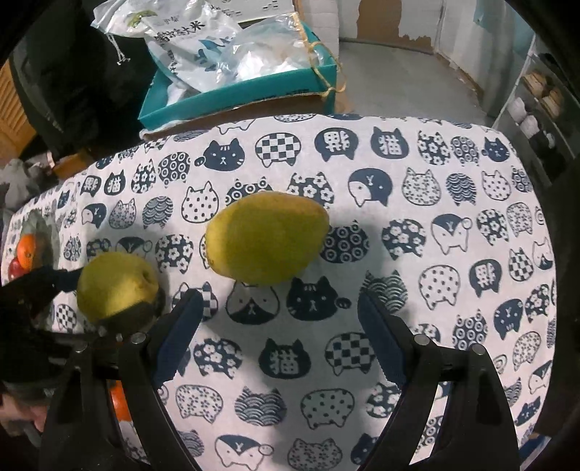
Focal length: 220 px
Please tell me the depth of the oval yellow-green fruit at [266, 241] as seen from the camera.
12 cm
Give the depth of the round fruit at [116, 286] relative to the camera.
13 cm
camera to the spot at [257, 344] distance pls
15 cm
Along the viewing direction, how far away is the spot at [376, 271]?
16 cm
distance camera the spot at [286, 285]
17 cm
